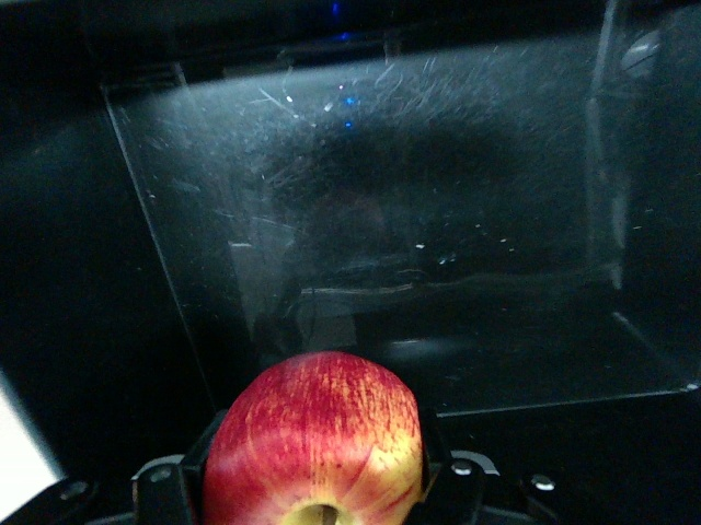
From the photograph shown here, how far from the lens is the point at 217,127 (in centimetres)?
19.6

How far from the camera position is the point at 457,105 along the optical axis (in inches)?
7.52

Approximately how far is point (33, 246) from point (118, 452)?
8.3 centimetres

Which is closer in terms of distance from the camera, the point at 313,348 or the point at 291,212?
the point at 291,212

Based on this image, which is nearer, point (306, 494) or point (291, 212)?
point (306, 494)

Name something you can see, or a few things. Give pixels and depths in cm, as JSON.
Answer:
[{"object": "apple", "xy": [314, 436], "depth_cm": 10.8}]

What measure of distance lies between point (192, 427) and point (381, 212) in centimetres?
15.3

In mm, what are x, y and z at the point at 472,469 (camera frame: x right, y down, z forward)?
(31, 53, 110)

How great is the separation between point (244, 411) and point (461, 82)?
0.527 feet

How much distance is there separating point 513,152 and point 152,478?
19.0 centimetres

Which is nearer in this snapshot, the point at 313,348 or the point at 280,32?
the point at 280,32

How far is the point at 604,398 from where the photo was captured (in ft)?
0.856

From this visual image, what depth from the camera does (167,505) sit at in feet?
0.307

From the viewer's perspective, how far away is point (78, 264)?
0.546 ft

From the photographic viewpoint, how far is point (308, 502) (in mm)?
105

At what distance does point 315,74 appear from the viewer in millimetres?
185

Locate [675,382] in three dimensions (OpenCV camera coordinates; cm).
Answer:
(19.5, 7.0, 25.6)

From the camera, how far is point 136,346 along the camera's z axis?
19.5 cm
